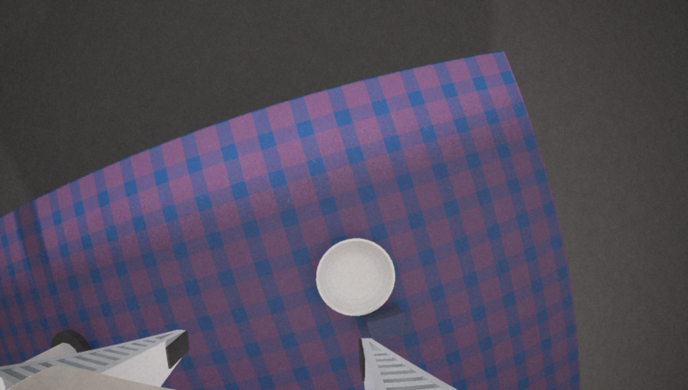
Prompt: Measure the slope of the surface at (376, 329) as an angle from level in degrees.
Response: Around 0°

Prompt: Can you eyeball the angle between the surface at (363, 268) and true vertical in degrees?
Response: Around 90°

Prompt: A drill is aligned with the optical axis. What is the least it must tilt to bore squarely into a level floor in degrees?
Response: Around 4°

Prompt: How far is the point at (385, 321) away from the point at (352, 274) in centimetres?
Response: Around 7.7 centimetres

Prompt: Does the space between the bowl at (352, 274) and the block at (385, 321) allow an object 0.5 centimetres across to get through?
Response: Yep

